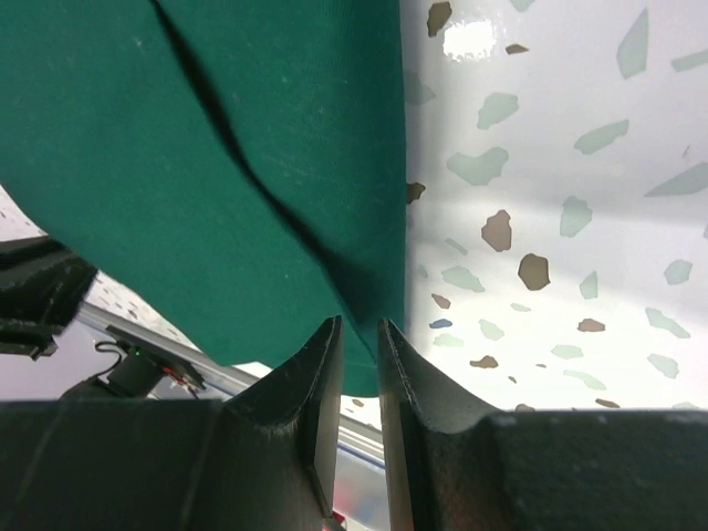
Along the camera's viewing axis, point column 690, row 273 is 14 centimeters out.
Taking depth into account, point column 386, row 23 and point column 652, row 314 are 14 centimeters apart.
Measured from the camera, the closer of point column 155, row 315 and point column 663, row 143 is point column 663, row 143.
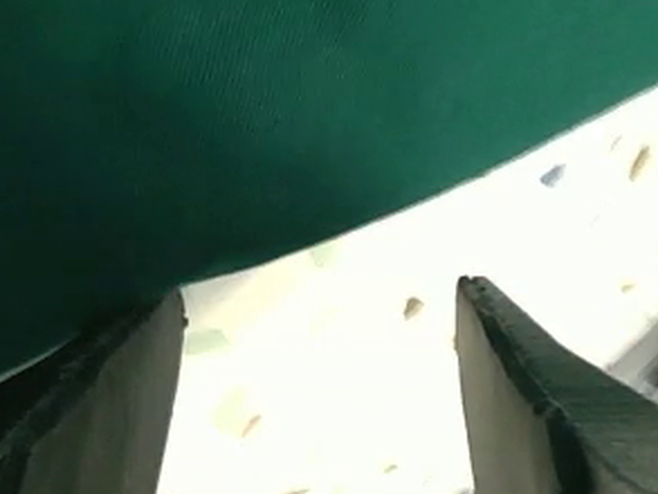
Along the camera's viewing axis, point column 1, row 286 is 12 centimeters out.
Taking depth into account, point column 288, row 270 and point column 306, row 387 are 5 centimeters apart.
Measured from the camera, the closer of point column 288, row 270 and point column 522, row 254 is point column 288, row 270.
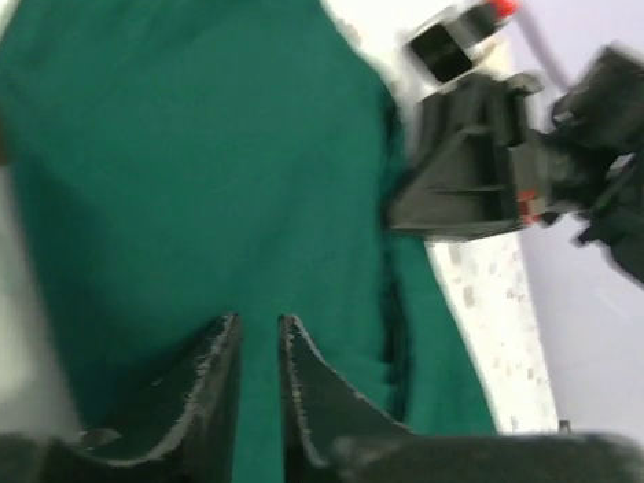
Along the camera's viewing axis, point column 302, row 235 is 22 centimeters out.
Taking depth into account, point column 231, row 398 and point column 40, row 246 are 6 centimeters apart.
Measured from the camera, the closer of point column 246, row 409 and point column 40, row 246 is point column 40, row 246.
